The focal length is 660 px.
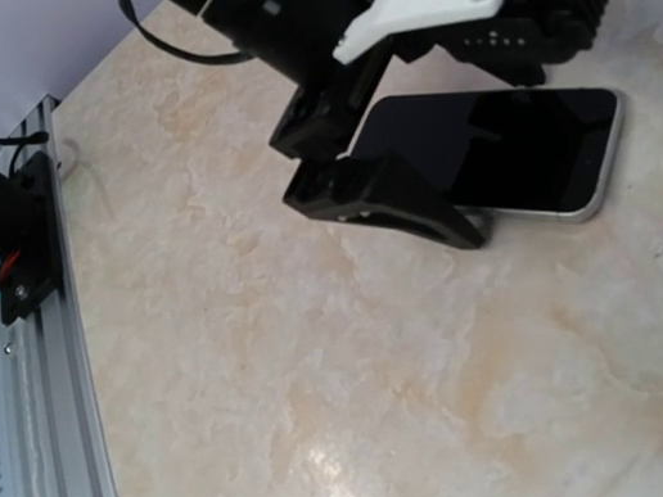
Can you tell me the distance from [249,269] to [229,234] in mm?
36

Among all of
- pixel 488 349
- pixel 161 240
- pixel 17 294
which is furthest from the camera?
pixel 17 294

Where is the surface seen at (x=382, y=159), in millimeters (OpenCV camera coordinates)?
(19, -34, 249)

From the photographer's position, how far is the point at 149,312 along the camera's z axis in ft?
1.354

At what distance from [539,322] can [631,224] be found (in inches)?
2.28

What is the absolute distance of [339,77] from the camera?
25.0cm

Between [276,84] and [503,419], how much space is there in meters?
0.294

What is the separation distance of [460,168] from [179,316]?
192 millimetres

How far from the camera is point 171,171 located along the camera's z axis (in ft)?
1.566

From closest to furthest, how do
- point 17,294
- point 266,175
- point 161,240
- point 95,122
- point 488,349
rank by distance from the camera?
1. point 488,349
2. point 266,175
3. point 161,240
4. point 17,294
5. point 95,122

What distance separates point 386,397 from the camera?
0.291 m

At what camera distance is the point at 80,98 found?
0.649m

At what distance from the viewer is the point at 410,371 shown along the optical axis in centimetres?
29.0

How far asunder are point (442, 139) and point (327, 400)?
145mm

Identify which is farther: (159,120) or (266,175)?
(159,120)

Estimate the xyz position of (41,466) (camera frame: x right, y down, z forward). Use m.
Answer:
(-0.191, 0.144, 0.398)

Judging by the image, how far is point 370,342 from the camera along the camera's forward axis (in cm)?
30.9

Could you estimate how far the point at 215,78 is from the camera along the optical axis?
1.666 ft

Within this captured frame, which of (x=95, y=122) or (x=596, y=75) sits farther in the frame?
(x=95, y=122)

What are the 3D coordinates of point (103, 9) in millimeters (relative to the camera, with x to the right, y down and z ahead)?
(-251, -264, 677)

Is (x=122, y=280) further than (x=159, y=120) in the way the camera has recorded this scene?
No

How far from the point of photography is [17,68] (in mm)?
681

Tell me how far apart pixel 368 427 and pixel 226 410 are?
0.287ft
